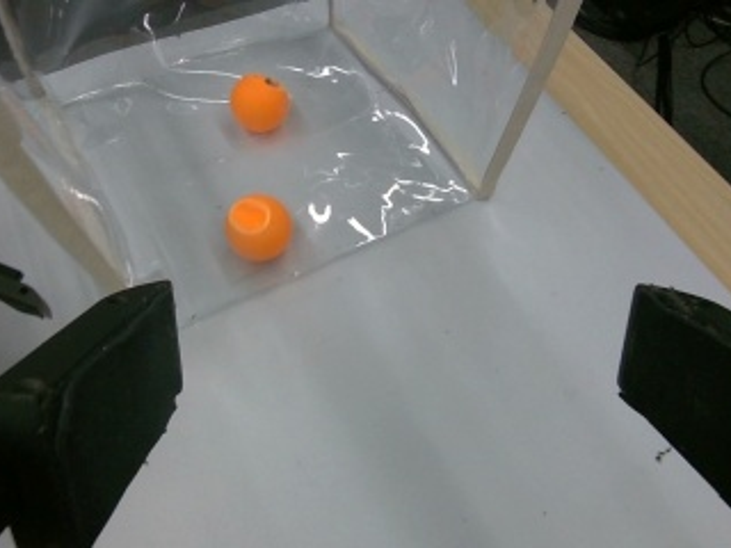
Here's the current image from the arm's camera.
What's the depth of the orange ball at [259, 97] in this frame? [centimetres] 34.0
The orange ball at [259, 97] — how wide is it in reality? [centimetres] 3.7
